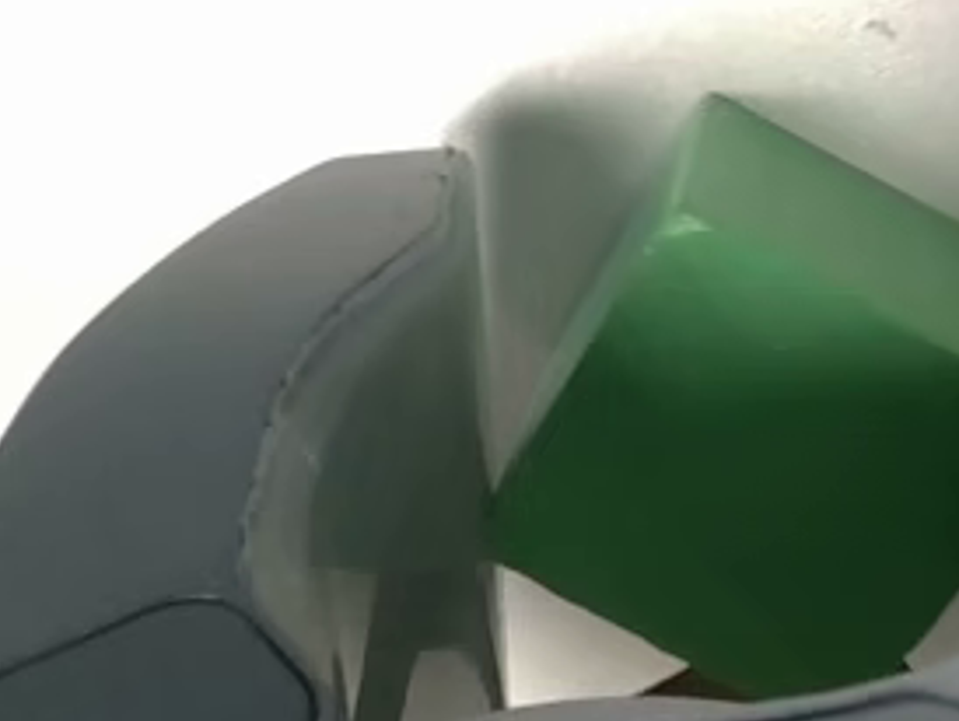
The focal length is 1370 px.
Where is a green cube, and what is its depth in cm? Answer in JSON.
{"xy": [806, 376], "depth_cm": 11.3}
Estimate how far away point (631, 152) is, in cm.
15.1
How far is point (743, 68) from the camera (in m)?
0.144
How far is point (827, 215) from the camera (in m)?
0.125
